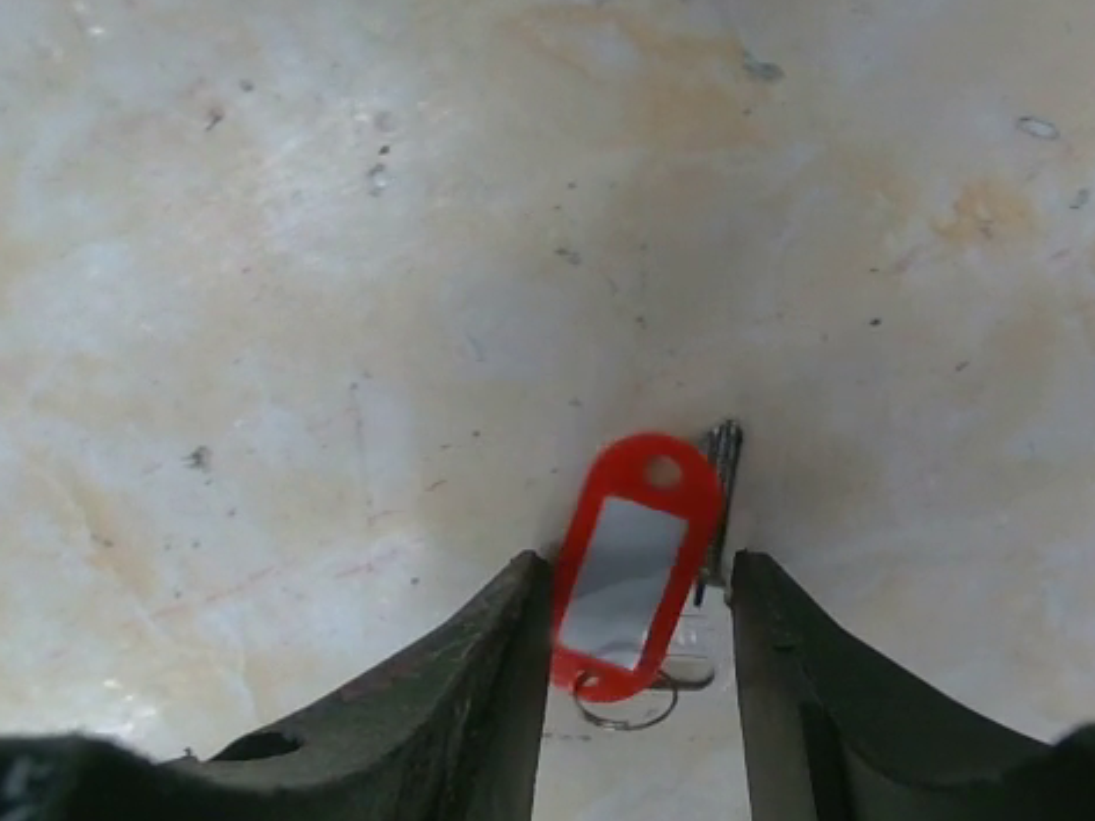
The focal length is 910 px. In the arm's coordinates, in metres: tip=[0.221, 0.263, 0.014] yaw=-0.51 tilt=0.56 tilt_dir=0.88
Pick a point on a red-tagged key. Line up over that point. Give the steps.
Red-tagged key: at (641, 529)
Going straight down, the gripper lands at: (647, 565)
Offset right in the picture ~ 0.000 m
Offset up in the picture ~ 0.007 m
Picture right, in the arm's axes = (cos(yaw), sin(yaw)) = (cos(-0.51), sin(-0.51)) = (0.873, -0.488)
Picture up, in the arm's axes = (-sin(yaw), cos(yaw)) = (0.488, 0.873)
Move = offset right * picture right + offset up * picture up = 0.000 * (0.873, -0.488) + 0.007 * (0.488, 0.873) = (0.003, 0.006) m
Target = tip + move = (0.221, 0.263) + (0.003, 0.006) = (0.224, 0.269) m
Length of the move = sqrt(0.003**2 + 0.006**2) = 0.007 m
Lined up to begin with (within 0.02 m)? 0.007 < 0.02, so yes
